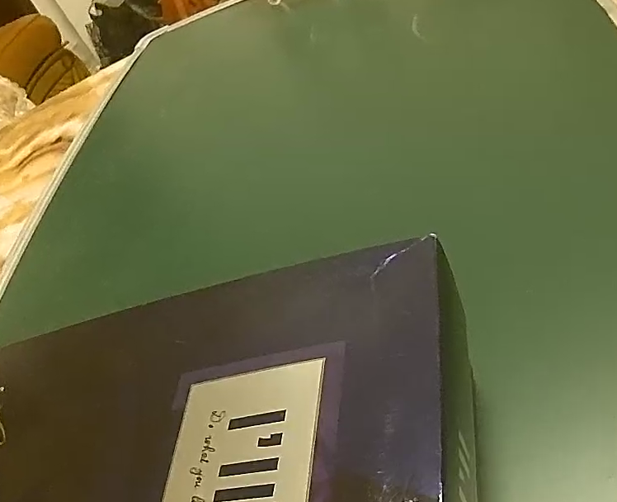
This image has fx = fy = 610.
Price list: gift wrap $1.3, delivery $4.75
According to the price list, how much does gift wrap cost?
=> Gift wrap costs $1.3.
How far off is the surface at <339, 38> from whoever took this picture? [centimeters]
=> 56.8 cm, roughly.
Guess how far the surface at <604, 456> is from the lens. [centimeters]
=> Approximately 20.4 cm.
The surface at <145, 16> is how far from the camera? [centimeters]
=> Close to 208.7 cm.
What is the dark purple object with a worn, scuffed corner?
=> It is a box.
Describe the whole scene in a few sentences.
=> A dark purple box with a pale printed label sits on a smooth green surface with a light-coloured rim. Beyond the rim, at the upper left, there is patterned fabric in cream and brown tones along with some orange-brown and black items.
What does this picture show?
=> It shows a dark purple box with a pale label resting on a green surface with a light rim.
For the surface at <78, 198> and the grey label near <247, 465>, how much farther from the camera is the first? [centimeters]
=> 40.6 cm more distance.
